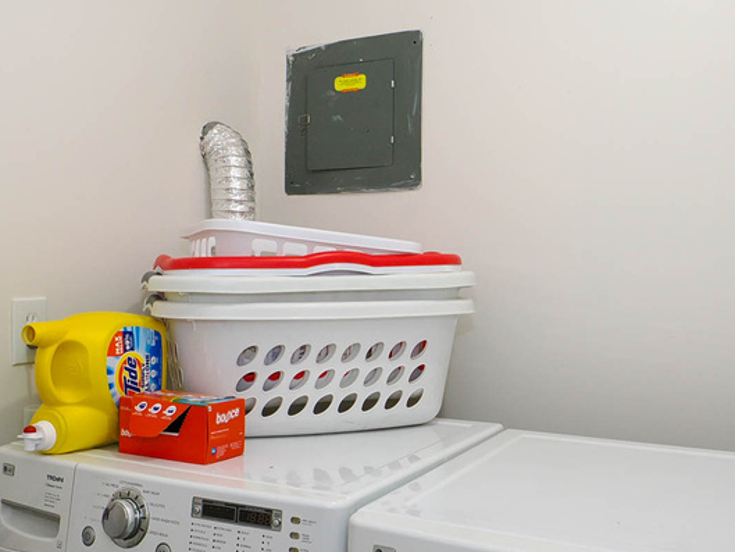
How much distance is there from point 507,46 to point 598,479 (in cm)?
103

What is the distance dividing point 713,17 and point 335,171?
3.02 feet

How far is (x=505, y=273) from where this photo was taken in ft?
5.79

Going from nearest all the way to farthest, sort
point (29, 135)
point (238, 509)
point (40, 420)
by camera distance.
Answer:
1. point (238, 509)
2. point (40, 420)
3. point (29, 135)

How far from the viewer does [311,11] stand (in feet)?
6.71

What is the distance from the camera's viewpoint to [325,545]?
954 mm

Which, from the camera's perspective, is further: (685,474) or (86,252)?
(86,252)

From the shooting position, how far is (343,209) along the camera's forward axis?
199cm

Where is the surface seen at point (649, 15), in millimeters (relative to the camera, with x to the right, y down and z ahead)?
(584, -538, 1614)

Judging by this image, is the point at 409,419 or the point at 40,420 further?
the point at 409,419

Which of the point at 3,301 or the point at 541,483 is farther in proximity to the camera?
the point at 3,301

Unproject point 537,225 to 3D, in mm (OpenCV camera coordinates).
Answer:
(376, -111, 1727)

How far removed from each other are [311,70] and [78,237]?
0.79 meters

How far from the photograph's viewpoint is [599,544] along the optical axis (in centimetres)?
86

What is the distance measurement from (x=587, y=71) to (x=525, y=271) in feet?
1.48

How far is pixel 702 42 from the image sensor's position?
1.56m

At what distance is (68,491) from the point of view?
116 cm

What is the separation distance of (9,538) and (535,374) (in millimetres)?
1088

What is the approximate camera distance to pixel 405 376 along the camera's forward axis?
58.4 inches

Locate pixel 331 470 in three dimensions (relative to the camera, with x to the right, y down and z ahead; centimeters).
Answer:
(-5, 29, 116)

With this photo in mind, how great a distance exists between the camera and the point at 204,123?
1935 mm

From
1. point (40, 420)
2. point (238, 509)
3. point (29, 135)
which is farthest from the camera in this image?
point (29, 135)

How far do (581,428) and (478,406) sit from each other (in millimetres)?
238
